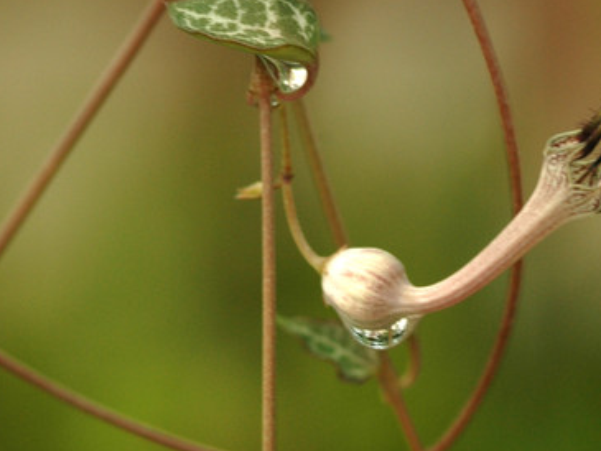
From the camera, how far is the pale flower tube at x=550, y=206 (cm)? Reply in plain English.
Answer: The range from the camera to the pale flower tube at x=550, y=206 is 13.2 cm.
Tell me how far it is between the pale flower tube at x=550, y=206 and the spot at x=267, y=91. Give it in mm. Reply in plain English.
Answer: The real-world distance between the pale flower tube at x=550, y=206 and the spot at x=267, y=91 is approximately 21 mm.
